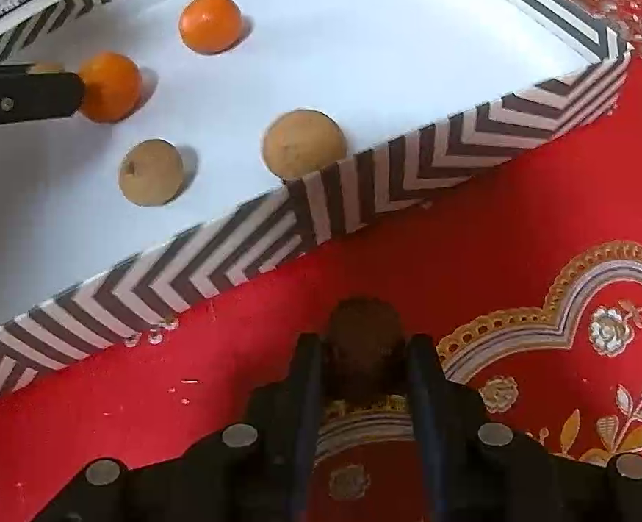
For my depth test, please say which of point column 256, row 9 and the dark brown fruit at column 364, row 344 is the farther object.
1: point column 256, row 9
2: the dark brown fruit at column 364, row 344

1

depth from camera for point column 350, row 31
1: 0.205 metres
2: 0.117 metres

1

Estimate the true distance between point column 256, row 9 and the dark brown fruit at column 364, row 344.
1: 0.206 metres
2: 0.316 metres
3: 0.484 metres
4: 0.741 metres

1

Along the viewing direction, how far away is point column 567, row 165?
1: 0.087 metres
2: 0.278 metres
3: 0.155 metres

3

How far is point column 214, row 336 from me, looking through this camera?
1: 0.066 metres
2: 0.031 metres
3: 0.303 metres
4: 0.141 metres

4

What is the depth separation between point column 87, row 264 and point column 261, row 37, the farther of the two?
1: 0.019 metres
2: 0.039 metres
3: 0.027 metres
4: 0.056 metres

4

